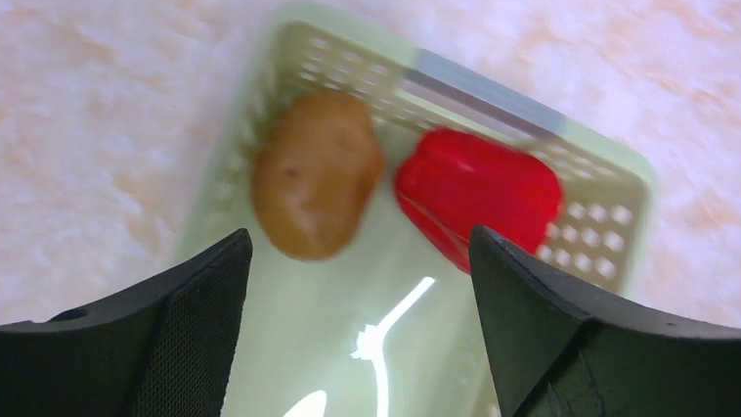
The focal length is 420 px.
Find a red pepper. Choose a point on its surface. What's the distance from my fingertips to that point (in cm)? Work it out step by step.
Where the fingertips would meet: pixel (362, 237), depth ≈ 14.9 cm
Red pepper: pixel (472, 182), depth ≈ 22.0 cm
Ahead = object depth − fingertip depth = 22.0 − 14.9 = 7.1 cm
Right of the fingertips ≈ 5.7 cm
Down from the fingertips ≈ -1.9 cm
Distance = √(ahead² + right² + down²) = √(7.1² + 5.7² + (-1.9)²) = 9.3 cm
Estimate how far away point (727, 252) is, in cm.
32.9
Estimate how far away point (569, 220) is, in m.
0.24
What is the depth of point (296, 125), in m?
0.21
